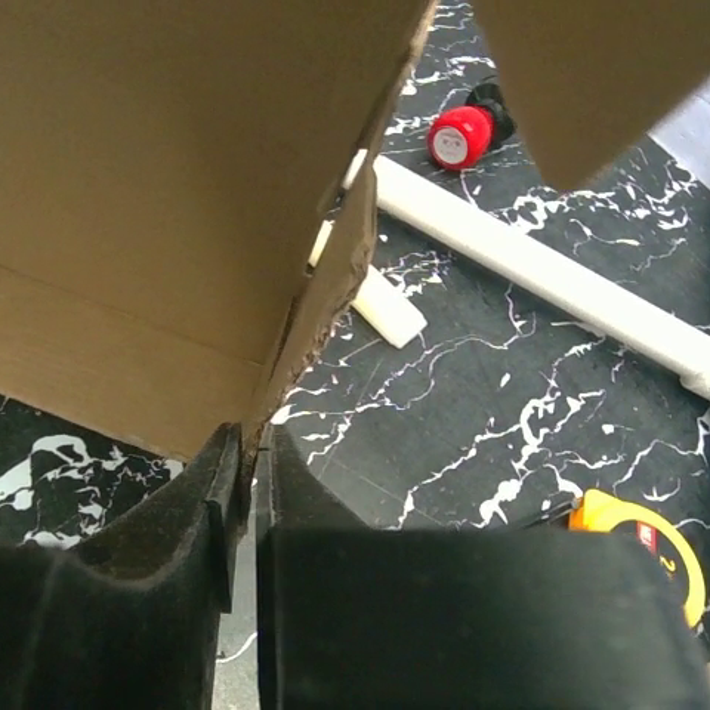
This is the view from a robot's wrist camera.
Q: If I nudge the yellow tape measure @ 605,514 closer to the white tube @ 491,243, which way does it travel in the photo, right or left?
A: Left
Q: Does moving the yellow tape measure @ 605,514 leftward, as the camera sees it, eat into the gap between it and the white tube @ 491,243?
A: Yes
